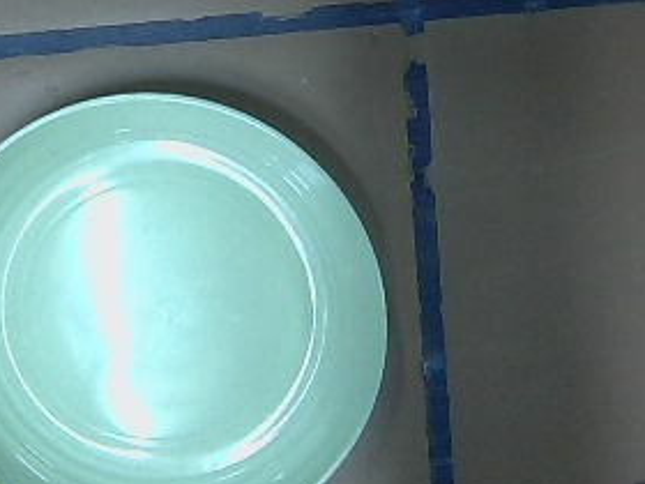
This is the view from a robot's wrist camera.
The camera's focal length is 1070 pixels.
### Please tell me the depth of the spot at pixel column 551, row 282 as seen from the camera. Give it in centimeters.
48.9 cm

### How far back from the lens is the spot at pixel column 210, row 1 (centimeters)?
45.3 cm

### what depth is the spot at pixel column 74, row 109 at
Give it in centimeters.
44.8 cm

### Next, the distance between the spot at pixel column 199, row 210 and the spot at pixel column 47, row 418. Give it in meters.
0.119 m

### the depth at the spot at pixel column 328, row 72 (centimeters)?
46.3 cm

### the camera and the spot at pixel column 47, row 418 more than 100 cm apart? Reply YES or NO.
NO

